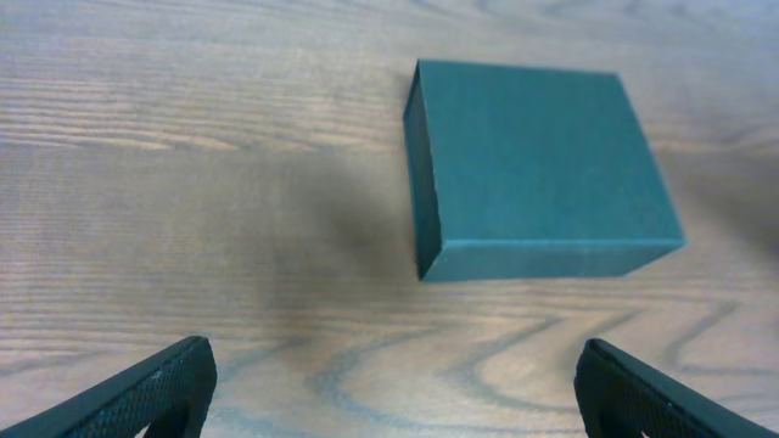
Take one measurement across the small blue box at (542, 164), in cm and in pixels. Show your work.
True span ≈ 19.0 cm
Opposite edges: (540, 70), (546, 277)
Span in the image = √((546 − 540)² + (277 − 70)²) = 207 px
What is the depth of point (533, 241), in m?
0.288
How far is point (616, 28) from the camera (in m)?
0.558
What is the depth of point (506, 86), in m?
0.351
